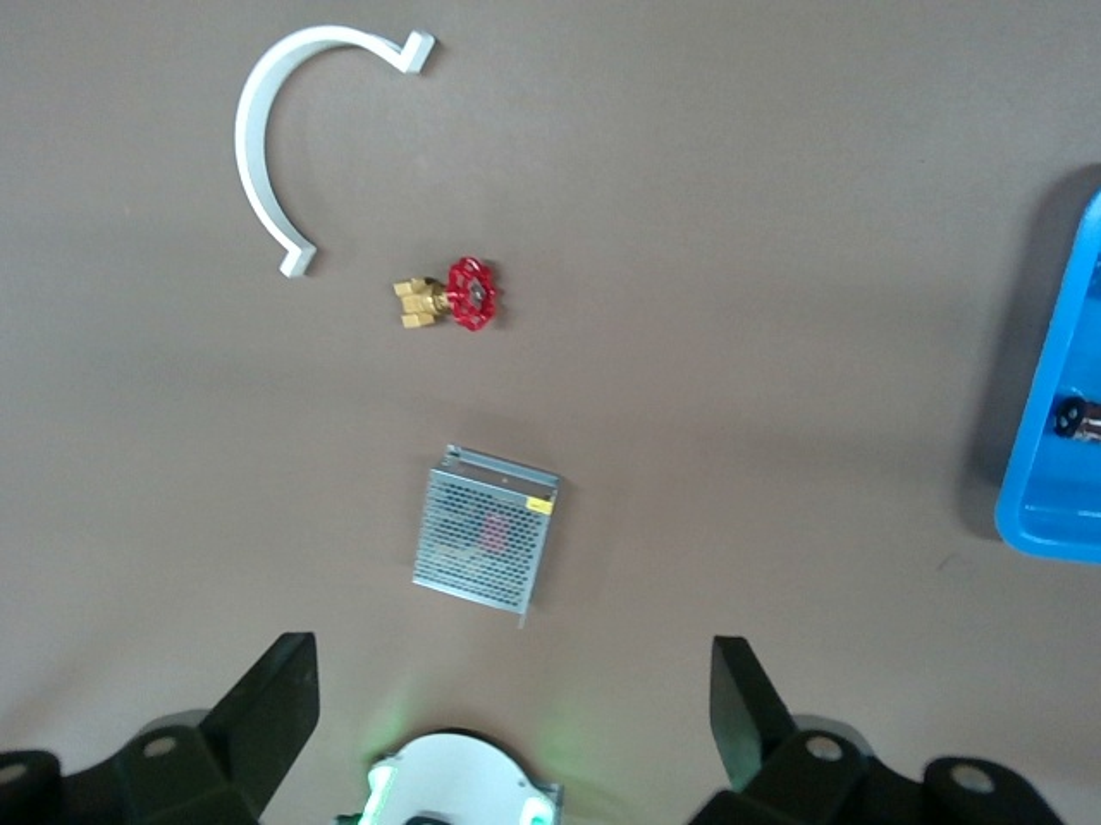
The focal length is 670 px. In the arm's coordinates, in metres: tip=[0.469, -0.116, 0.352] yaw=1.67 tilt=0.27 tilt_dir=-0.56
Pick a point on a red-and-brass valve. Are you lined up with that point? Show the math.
Red-and-brass valve: at (468, 296)
Going straight down, the gripper lands at: (622, 360)
Gap right in the image ≈ -0.104 m
Gap up in the image ≈ 0.053 m
Image right, in the arm's axes = (cos(yaw), sin(yaw)) = (cos(1.67), sin(1.67)) = (-0.099, 0.995)
Image up, in the arm's axes = (-sin(yaw), cos(yaw)) = (-0.995, -0.099)
Move = gap right × image right + gap up × image up = -0.104 × (-0.099, 0.995) + 0.053 × (-0.995, -0.099) = (-0.042, -0.109) m
New position = tip + move = (0.469, -0.116) + (-0.042, -0.109) = (0.427, -0.225) m
Length of the move = √((-0.042)² + (-0.109)²) = 0.117 m
Lined up (within 0.02 m)? 0.117 ≥ 0.02, so no
